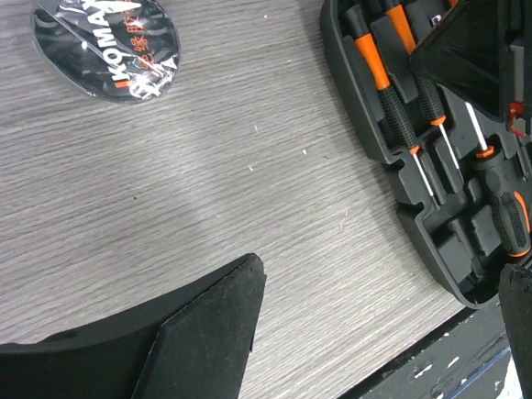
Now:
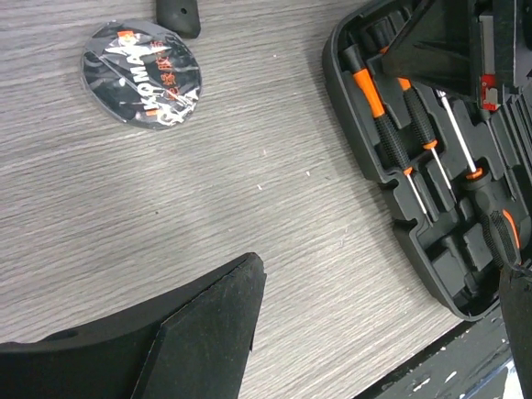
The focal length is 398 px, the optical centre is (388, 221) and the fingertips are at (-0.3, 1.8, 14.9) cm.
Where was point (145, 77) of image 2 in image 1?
[111, 42]
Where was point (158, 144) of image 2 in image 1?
[132, 120]
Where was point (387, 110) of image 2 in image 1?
[392, 82]
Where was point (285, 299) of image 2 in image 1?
[281, 289]
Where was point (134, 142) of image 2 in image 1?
[104, 118]
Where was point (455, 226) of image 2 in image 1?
[462, 207]
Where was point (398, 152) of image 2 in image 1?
[404, 129]
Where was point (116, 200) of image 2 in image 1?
[86, 185]
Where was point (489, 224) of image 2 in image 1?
[499, 206]
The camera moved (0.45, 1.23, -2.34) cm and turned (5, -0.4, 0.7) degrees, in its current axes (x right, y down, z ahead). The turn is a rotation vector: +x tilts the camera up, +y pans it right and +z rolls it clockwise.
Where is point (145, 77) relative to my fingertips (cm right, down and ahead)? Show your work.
Same point in image 1: (111, 42)
Lens distortion: small
With the camera's turn undone = (111, 42) rotated by (-5, 0.4, -0.7) degrees = (122, 86)
Parallax in x = 122 - 145 = -23 px
Pixels from centre = 122 - 388 = -266 px
Depth = (focal length * move right - pixels from centre * move ahead) / parallax = (398 * 0.45 - (-266) * (-2.34)) / (-23) = (179.1 - 622.44) / (-23) = -443.34 / (-23) = 19.3 cm
Right of the camera ≈ -12.0 cm
Down from the camera ≈ -7.0 cm
From the fingertips = (right, down, depth) - fingertips = (-12.0, -7.0, 19.3) - (-0.3, 1.8, 14.9) = (-11.7, -8.8, 4.4) cm
Would the fingertips close on that exact spot? no
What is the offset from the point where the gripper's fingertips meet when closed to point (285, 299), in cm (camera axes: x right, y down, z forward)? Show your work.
Same point in image 1: (281, 289)
Lens distortion: small
With the camera's turn undone = (281, 289) rotated by (-5, 0.4, -0.7) degrees = (283, 327)
Parallax in y = 327 - 299 = 28 px
Pixels from centre = 327 - 221 = 106 px
Depth = (focal length * move down - pixels from centre * move ahead) / parallax = (398 * 1.23 - 106 * (-2.34)) / 28 = (489.54 - (-248.04)) / 28 = 737.58 / 28 = 26.3 cm
Right of the camera = (x - centre x) * depth / focal length = (285 - 388) * 26.3 / 398 = -6.8 cm
Down from the camera = (y - centre y) * depth / focal length = (299 - 221) * 26.3 / 398 = 5.2 cm
From the fingertips = (right, down, depth) - fingertips = (-6.8, 5.2, 26.3) - (-0.3, 1.8, 14.9) = (-6.5, 3.4, 11.4) cm
Would the fingertips close on that exact spot? no
